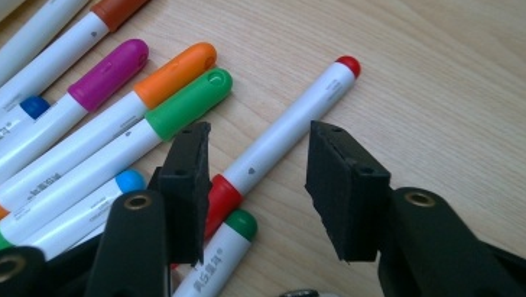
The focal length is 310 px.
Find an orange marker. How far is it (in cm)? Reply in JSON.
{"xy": [192, 63], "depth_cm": 16.4}
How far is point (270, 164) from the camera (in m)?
0.147
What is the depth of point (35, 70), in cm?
17.0
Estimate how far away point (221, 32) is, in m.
0.185
